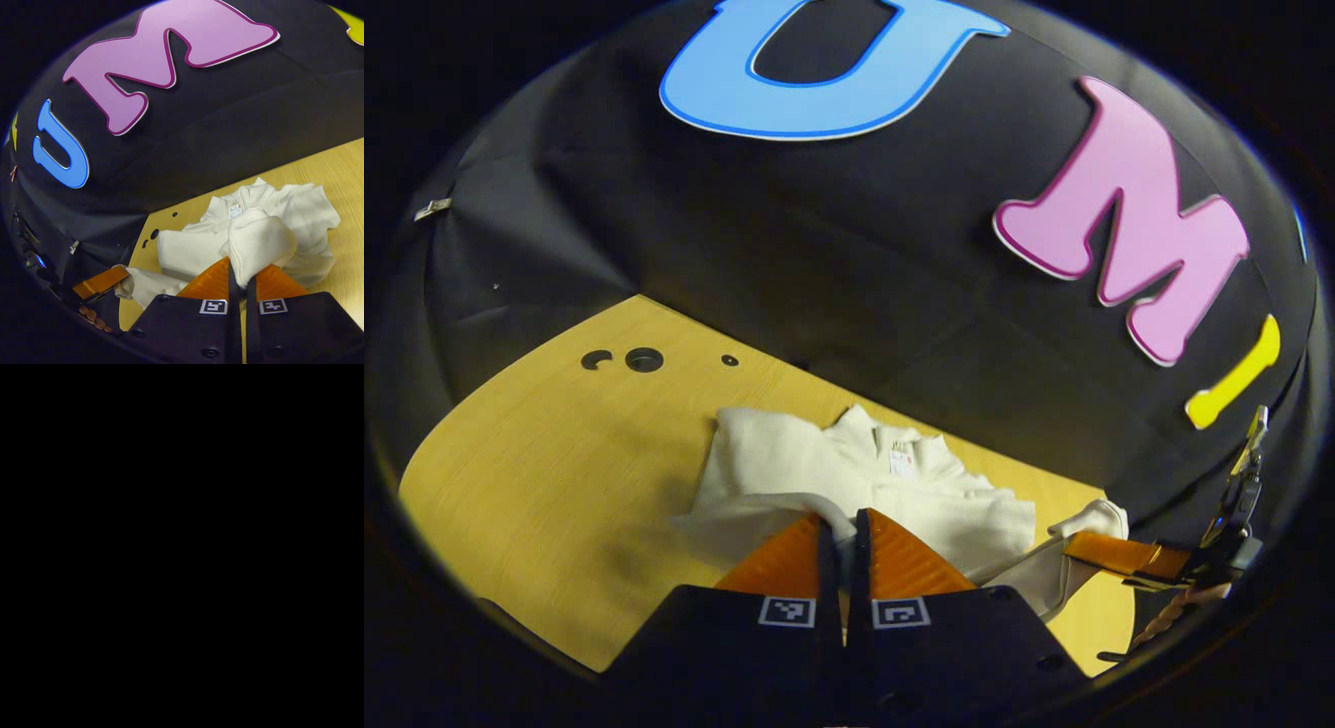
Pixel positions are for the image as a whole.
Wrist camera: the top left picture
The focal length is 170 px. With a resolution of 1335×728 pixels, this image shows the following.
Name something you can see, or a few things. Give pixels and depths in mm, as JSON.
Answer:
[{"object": "garment", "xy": [297, 212], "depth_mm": 225}]

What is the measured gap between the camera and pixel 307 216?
0.206 meters

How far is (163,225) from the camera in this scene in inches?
23.60

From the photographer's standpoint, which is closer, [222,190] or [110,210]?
[222,190]

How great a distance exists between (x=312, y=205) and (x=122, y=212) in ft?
2.274

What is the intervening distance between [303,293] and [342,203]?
26.7 cm

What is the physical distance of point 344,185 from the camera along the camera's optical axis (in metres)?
0.204

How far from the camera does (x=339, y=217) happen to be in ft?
0.535

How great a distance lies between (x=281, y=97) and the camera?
0.210 m

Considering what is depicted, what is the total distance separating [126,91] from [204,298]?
0.328 metres

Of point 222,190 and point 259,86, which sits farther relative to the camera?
point 222,190

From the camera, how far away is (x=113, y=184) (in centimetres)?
50.5

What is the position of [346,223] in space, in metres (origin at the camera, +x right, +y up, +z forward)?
(0.270, -0.084, 0.160)

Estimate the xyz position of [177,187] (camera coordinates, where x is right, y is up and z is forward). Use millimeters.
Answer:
(-13, -18, 491)

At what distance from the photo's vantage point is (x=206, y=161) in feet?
1.256

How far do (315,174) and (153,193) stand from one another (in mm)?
479

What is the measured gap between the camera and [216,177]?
43.4cm

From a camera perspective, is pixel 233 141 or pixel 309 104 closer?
pixel 309 104
